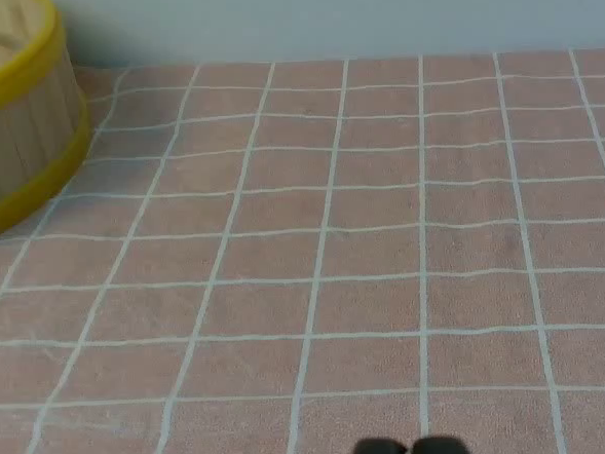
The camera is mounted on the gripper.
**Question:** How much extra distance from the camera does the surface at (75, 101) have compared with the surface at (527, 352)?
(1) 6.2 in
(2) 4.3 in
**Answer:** (1) 6.2 in

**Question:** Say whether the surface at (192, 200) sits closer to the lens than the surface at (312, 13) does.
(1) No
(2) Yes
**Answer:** (2) Yes

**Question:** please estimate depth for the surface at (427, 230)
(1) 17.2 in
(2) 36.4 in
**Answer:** (1) 17.2 in

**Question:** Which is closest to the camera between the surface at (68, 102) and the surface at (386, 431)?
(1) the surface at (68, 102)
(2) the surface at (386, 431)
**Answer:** (2) the surface at (386, 431)

